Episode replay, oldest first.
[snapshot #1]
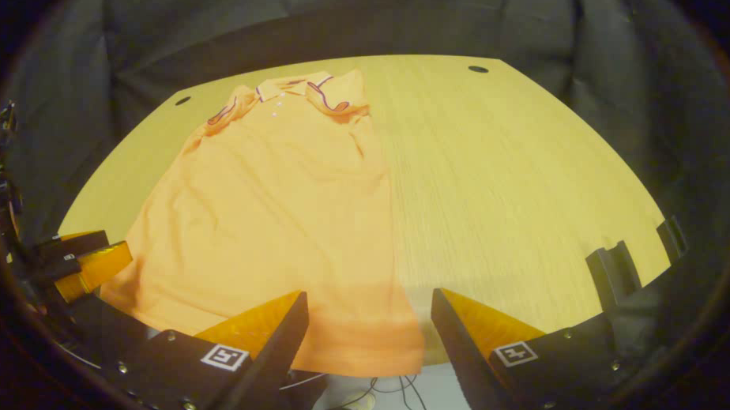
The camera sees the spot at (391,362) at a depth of 0.162 metres.
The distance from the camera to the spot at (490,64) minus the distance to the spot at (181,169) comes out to 0.213 metres.
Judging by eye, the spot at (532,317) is 0.168 metres from the camera.
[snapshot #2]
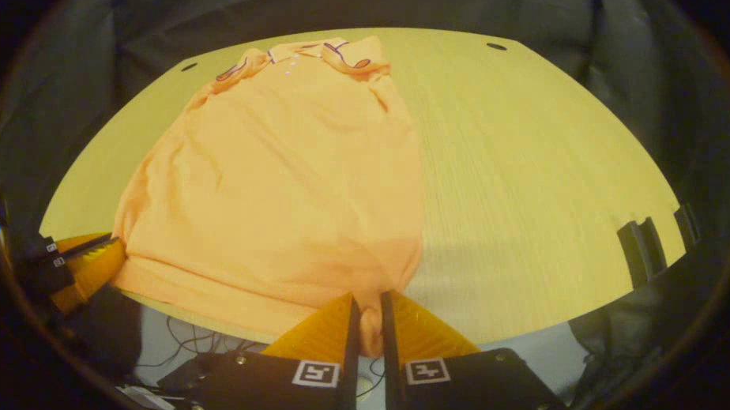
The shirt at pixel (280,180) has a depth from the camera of 0.214 metres.
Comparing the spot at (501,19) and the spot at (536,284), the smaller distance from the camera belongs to the spot at (536,284).
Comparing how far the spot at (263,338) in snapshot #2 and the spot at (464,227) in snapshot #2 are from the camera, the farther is the spot at (464,227) in snapshot #2.
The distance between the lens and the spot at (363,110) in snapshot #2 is 0.276 metres.
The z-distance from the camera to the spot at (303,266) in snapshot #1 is 0.222 metres.
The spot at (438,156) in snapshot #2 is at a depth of 0.230 metres.
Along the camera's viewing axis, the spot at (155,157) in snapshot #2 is 0.234 metres out.
